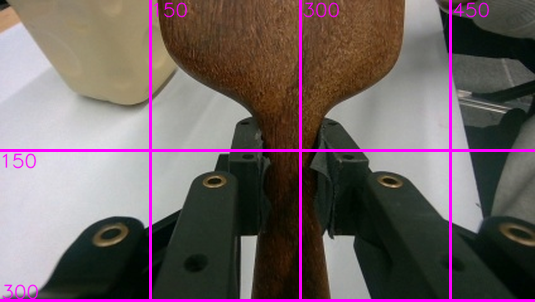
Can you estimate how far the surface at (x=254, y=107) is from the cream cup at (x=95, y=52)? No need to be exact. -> Roughly 17 cm.
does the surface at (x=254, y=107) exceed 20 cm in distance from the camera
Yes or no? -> No.
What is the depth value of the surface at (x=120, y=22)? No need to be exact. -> About 19 cm.
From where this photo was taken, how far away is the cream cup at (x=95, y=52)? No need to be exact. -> Looks like 20 cm.
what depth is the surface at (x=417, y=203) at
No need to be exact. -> The camera is 7 cm from the surface at (x=417, y=203).
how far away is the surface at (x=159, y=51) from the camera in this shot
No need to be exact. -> I'd say 23 cm.
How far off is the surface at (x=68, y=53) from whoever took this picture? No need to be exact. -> Somewhere near 20 cm.
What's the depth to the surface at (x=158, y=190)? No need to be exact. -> The camera is 19 cm from the surface at (x=158, y=190).
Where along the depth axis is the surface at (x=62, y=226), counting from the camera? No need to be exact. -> It's about 18 cm away.
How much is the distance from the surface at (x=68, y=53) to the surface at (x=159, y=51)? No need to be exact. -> About 7 cm, straight-line.
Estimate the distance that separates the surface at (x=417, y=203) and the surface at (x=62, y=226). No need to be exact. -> Straight line: 21 cm.
